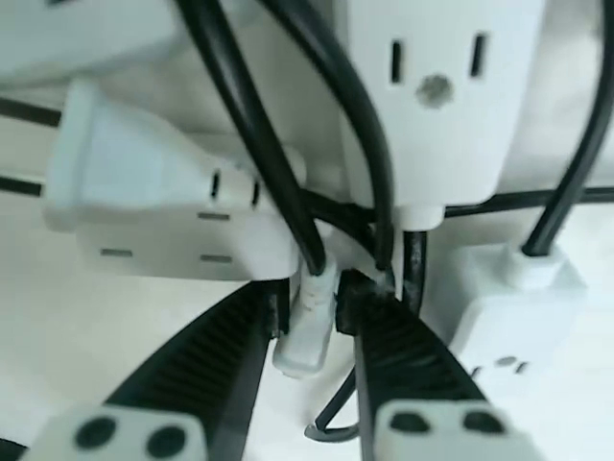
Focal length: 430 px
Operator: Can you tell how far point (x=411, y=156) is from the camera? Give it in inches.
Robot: 3.0 in.
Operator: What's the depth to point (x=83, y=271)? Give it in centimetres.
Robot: 13.1 cm.
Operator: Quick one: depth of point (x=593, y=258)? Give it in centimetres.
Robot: 11.3 cm.
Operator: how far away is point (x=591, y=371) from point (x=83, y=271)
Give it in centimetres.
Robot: 16.4 cm.
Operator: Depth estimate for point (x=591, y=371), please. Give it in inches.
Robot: 5.6 in.
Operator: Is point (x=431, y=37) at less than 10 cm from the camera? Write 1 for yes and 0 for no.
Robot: 1
